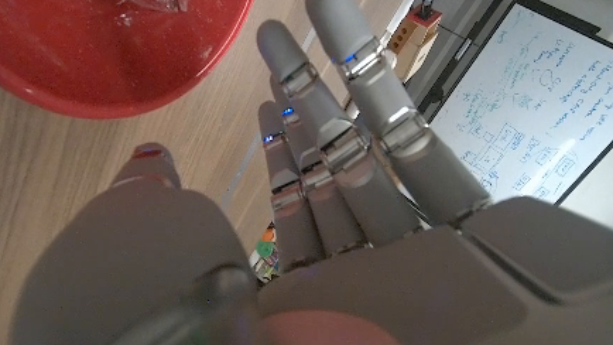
The surface at <558, 197> has a depth from the camera of 1.83 meters.
Looking through the camera, the surface at <591, 108> is about 1.76 meters away.
Taking depth into account, the surface at <545, 43> and the surface at <428, 47> are 1.01 meters apart.
Looking through the camera, the surface at <257, 238> is about 0.74 meters away.
The surface at <482, 178> is at a depth of 1.96 meters.
The range from the camera to the surface at <123, 143> is 0.25 meters.
